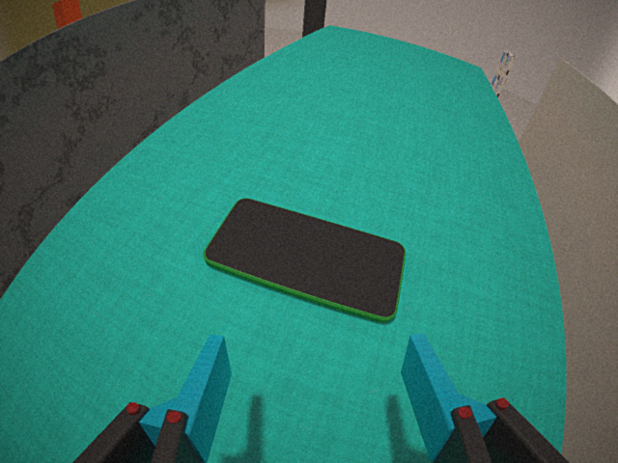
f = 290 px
Can you tell if the phone at x=310, y=258 is more than 50 cm away from the camera?
No.

Tell me how far into the scene point x=263, y=257 sits, measured from the camera. (Unit: centimeters) Roughly is fine.
Around 22 cm.

camera to point x=256, y=182 longer than camera to point x=563, y=284?
No.

depth from camera for point x=154, y=116
(Unit: centimeters) Roughly is fine.
About 61 cm from the camera.

Can you tell how far point x=338, y=123 is from the camera (centimeters)? Roughly is fine.
Somewhere near 37 cm.

In this picture, how far from the camera is point x=466, y=145 (centimeters)? Roughly is fine.
38 cm from the camera.

Does point x=433, y=62 fall at a range of less than 100 cm from the camera?
Yes.

